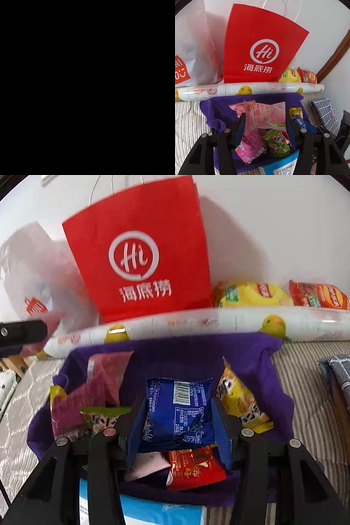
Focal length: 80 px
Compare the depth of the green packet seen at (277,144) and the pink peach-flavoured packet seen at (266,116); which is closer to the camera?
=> Closer: the pink peach-flavoured packet
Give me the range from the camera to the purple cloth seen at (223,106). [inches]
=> The depth is 8.6in.
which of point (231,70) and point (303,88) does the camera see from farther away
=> That's point (303,88).
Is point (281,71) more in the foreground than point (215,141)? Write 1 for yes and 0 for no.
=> 0
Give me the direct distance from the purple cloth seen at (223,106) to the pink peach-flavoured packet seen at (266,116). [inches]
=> Roughly 6.5in in a straight line.
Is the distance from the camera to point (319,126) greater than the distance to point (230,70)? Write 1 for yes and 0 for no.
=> 1
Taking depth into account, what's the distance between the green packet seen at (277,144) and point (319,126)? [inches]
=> I'd say 11.6in.
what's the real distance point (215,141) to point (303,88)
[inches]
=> Approximately 15.3in.
